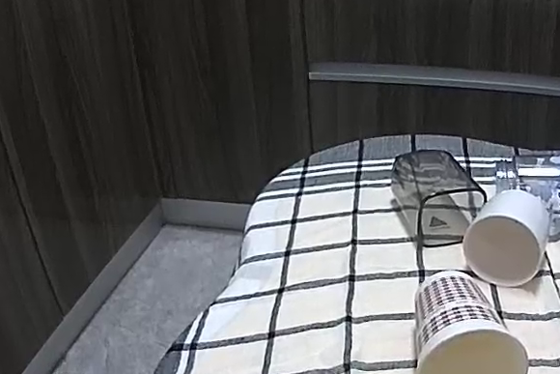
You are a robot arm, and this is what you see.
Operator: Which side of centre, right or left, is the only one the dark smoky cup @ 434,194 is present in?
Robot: right
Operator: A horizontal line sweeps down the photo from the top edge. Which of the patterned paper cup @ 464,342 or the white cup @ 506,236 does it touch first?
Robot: the white cup
